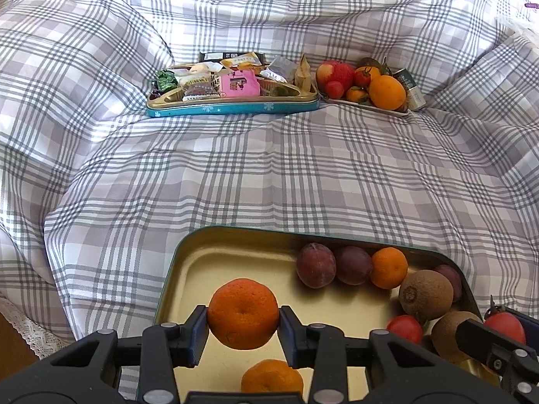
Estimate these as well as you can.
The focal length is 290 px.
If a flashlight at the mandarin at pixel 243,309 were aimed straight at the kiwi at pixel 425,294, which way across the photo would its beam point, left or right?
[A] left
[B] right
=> B
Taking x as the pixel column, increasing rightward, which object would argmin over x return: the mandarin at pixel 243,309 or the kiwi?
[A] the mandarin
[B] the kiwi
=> A
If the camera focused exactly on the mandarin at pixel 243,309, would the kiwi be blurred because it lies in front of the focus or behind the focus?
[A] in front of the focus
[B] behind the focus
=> B
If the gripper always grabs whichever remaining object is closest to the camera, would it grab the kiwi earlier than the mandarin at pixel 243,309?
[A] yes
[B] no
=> B
